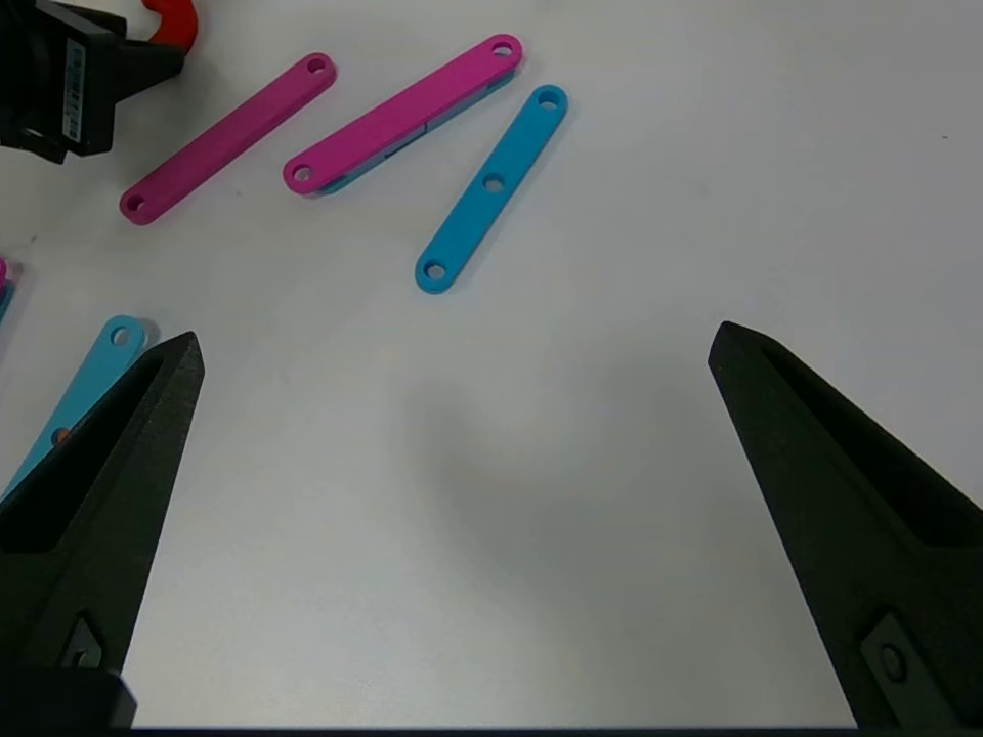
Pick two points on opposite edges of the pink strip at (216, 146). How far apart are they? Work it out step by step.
Real size ≈ 12.7 cm
Opposite edges: (126, 216), (331, 60)
Size in the image = √((331 - 126)² + (216 - 60)²) = 258 px
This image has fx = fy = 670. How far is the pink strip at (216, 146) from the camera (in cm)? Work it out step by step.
Distance = focal length × real size / size in the image = 670 × 12.7 / 258 = 33.0 cm
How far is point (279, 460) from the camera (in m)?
0.281
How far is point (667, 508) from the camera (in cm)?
25.8
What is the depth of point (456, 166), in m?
0.315
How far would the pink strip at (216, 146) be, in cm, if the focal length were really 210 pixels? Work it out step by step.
Distance = focal length × real size / size in the image = 210 × 12.7 / 258 = 10.3 cm
